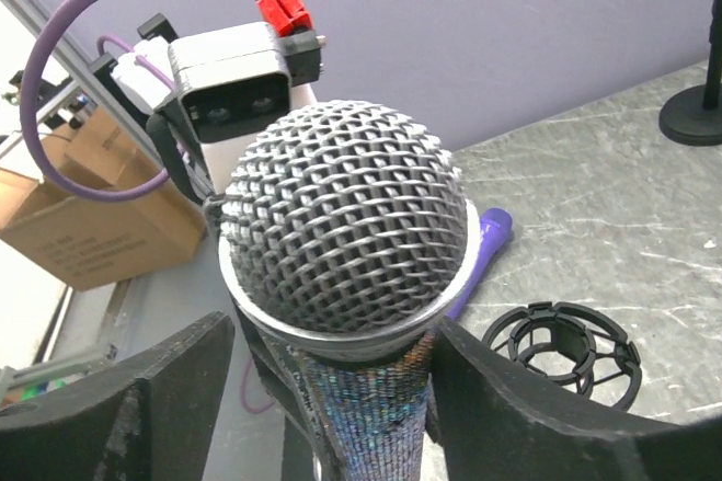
Input: Distance, please: fingertips to the glitter mic located at (348, 243). I need it in inches. Roughly is fine. Digits only.
Output: 3
